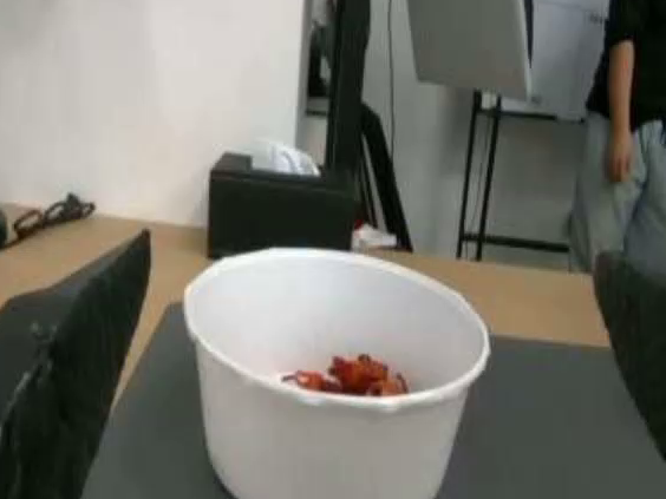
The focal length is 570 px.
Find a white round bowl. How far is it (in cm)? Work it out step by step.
Location: (327, 465)
Opposite edges: (194, 341), (454, 438)
Span in pixels = sqrt((454 - 194)^2 + (438 - 341)^2) = 278 px
True span ≈ 18.0 cm
Distance = focal length * true span / span in pixels = 570 * 18.0 / 278 = 36.9 cm
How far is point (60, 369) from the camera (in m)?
0.092
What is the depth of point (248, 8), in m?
0.840
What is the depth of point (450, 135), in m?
3.004
